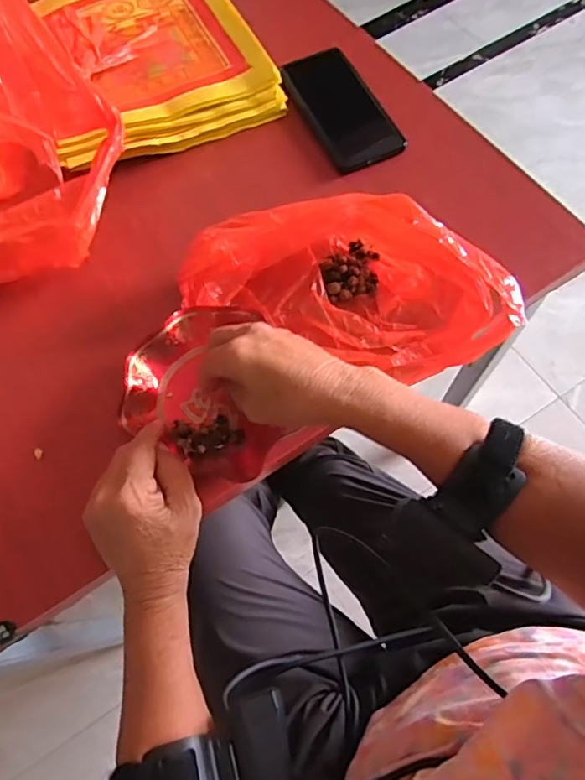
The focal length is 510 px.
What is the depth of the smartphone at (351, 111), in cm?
53.5
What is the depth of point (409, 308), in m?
0.396
